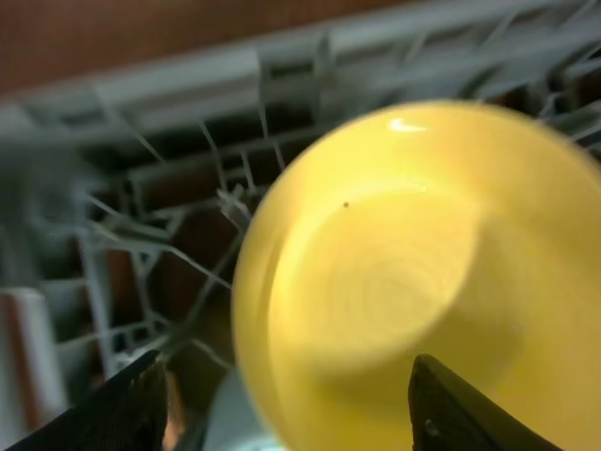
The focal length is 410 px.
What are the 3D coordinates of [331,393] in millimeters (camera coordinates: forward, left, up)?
(152, -11, -63)

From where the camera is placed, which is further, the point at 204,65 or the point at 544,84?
the point at 544,84

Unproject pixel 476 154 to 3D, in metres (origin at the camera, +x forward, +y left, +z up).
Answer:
(0.145, -0.061, 0.025)

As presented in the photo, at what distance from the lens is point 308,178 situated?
14.4cm

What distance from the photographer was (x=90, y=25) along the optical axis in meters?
0.268

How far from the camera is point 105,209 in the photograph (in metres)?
0.235

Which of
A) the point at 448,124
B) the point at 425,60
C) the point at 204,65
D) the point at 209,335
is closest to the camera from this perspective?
the point at 448,124

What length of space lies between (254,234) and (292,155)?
117mm

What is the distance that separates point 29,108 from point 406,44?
6.20 inches

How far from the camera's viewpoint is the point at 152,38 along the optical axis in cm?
26.8

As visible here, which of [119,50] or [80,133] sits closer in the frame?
[80,133]

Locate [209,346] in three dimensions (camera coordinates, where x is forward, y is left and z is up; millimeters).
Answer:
(231, 52, -69)

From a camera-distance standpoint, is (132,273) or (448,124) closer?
(448,124)

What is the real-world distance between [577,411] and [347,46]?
6.26 inches

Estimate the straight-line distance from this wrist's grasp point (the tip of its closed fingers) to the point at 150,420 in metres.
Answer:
0.030

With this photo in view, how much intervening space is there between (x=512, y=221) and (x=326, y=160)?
72mm

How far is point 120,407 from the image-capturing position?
0.225 ft

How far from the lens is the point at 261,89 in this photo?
0.596ft

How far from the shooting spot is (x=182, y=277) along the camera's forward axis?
242 millimetres

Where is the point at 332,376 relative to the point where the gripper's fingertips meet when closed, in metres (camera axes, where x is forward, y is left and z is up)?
(0.059, -0.016, -0.022)

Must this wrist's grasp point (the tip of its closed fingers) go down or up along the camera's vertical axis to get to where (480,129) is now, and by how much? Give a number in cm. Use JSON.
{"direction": "up", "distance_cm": 6.7}

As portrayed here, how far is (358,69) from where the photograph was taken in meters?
0.183

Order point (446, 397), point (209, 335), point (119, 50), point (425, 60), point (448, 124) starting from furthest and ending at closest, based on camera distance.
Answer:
point (119, 50) → point (209, 335) → point (425, 60) → point (448, 124) → point (446, 397)

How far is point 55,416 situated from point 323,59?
7.81 inches

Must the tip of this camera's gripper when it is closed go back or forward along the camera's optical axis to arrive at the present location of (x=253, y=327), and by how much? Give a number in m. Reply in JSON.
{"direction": "forward", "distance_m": 0.054}

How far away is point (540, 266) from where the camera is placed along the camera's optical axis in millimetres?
151
